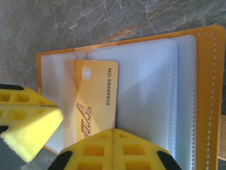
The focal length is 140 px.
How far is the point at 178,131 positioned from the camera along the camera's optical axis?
73 mm

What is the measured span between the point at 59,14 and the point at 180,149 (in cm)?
14.9

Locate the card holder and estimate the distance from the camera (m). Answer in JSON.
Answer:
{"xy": [211, 88], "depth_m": 0.065}

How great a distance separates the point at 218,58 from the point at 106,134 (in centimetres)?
7.0

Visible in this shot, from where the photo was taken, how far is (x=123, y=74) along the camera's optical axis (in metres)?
0.087

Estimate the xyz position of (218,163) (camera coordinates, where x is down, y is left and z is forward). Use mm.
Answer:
(39, -50, 66)

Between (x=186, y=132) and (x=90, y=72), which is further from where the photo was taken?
(x=90, y=72)

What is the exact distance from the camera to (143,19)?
0.085 meters

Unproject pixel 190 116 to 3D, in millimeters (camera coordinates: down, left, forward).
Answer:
(17, -40, 72)

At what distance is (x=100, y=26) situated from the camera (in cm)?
10.5

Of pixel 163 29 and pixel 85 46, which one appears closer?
pixel 163 29

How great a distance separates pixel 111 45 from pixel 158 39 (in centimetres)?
3.5

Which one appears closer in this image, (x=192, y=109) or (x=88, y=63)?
(x=192, y=109)

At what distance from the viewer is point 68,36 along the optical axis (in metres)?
0.128

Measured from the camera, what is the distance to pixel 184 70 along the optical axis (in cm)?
7.0

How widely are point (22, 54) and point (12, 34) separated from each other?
45 mm

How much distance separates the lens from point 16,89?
11.2 centimetres

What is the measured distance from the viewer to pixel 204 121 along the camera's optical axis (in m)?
0.068
